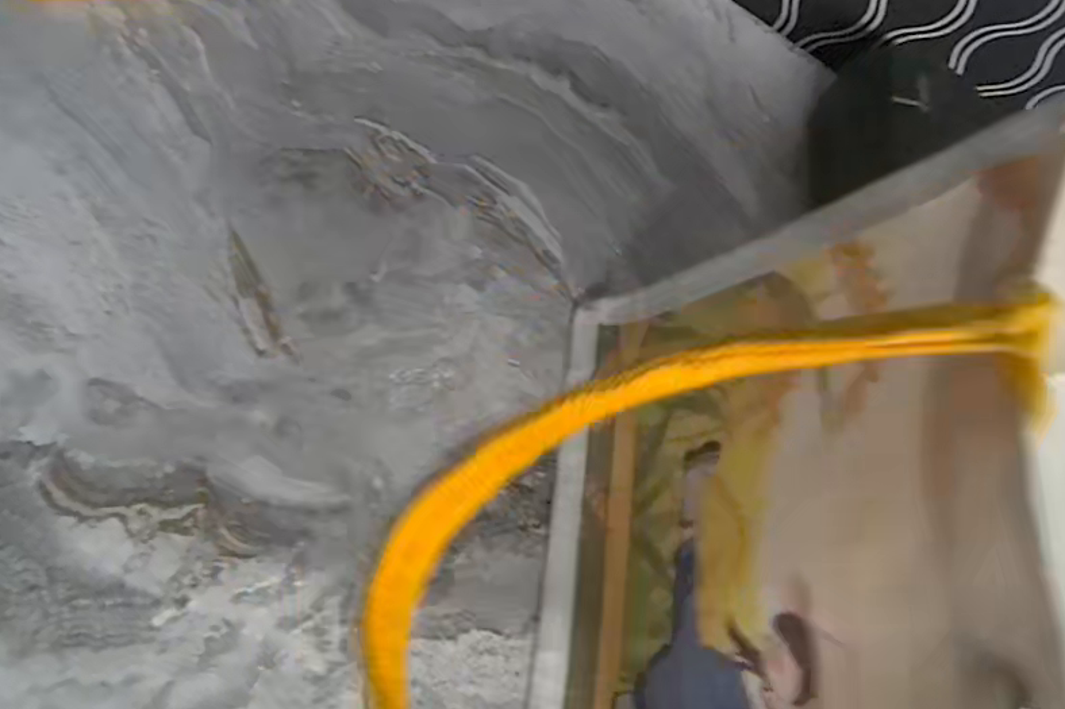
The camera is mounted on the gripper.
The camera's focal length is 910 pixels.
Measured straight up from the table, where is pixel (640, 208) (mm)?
~0 mm
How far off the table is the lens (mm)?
~342 mm
